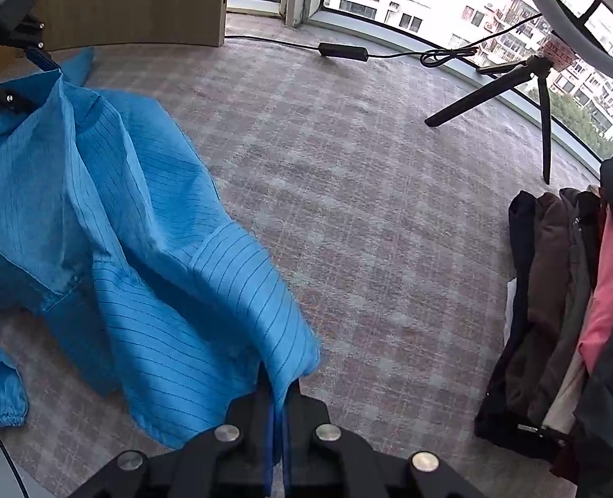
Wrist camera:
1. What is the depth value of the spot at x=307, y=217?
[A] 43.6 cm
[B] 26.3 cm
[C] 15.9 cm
[B] 26.3 cm
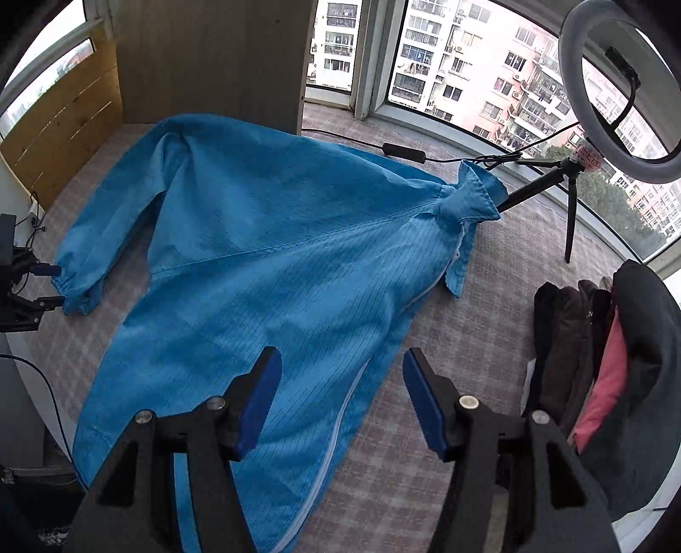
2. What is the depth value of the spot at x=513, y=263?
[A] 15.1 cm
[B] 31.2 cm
[B] 31.2 cm
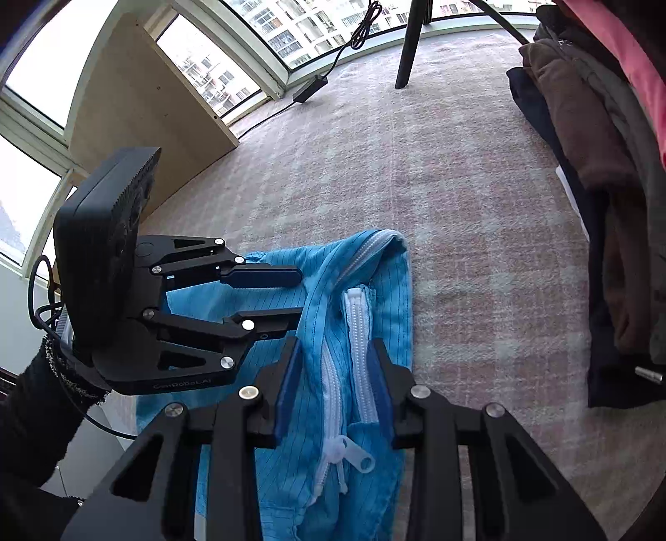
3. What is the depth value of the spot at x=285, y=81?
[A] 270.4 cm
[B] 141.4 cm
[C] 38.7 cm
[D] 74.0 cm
[C] 38.7 cm
